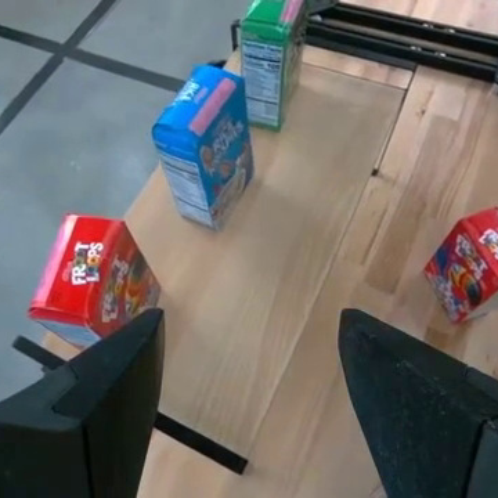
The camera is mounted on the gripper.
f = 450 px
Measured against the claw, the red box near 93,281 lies left.
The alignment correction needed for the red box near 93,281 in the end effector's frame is 8 cm left and 5 cm down.
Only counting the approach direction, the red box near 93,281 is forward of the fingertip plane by 15 cm.
